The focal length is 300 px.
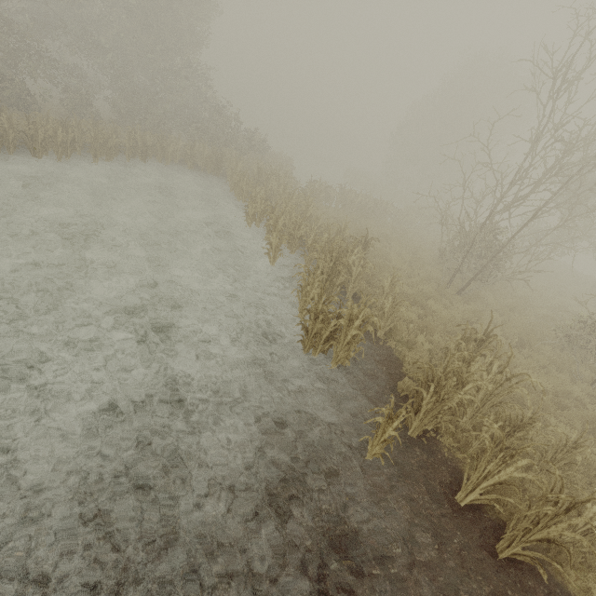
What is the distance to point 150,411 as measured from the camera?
491 centimetres

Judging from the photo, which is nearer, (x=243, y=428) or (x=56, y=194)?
(x=243, y=428)

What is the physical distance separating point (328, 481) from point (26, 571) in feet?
11.8

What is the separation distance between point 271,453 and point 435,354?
5.74 metres

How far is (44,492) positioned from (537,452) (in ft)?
26.4

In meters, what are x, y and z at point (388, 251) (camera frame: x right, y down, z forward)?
(4.83, -2.45, 15.86)

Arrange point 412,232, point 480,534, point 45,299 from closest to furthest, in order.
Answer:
1. point 480,534
2. point 45,299
3. point 412,232

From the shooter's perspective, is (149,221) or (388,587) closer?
(388,587)

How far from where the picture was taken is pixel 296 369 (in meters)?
6.65

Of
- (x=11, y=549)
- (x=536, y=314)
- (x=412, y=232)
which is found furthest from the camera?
(x=412, y=232)

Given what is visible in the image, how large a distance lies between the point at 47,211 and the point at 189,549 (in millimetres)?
11271

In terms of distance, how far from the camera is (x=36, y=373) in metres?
4.96

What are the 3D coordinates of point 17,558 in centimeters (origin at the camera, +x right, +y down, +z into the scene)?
(-292, 271, 310)

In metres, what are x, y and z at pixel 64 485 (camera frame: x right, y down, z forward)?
(-2.93, 2.36, 3.74)

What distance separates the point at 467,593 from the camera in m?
3.84

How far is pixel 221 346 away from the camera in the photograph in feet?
21.9

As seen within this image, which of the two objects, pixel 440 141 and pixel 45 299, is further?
pixel 440 141

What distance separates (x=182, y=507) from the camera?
152 inches

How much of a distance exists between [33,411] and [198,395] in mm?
2351

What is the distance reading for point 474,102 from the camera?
113 ft

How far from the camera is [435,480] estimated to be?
511cm

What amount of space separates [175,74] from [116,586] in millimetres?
29903

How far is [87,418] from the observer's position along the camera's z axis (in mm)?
4531
